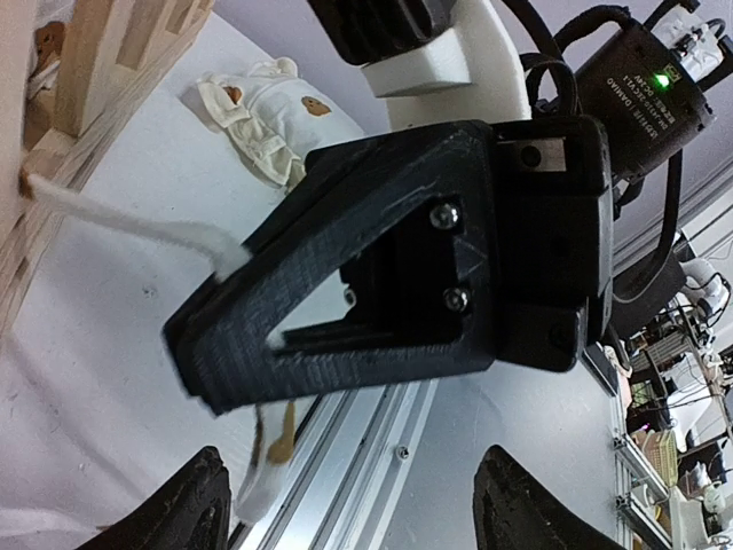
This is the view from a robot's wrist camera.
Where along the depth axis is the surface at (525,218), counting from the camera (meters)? 0.096 m
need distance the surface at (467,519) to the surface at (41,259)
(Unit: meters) 0.387 m
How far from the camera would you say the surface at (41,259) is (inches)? 8.1 in
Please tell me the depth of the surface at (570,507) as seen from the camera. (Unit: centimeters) 37.0 cm
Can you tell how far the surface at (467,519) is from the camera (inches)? 11.0 in
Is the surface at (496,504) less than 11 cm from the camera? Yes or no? yes
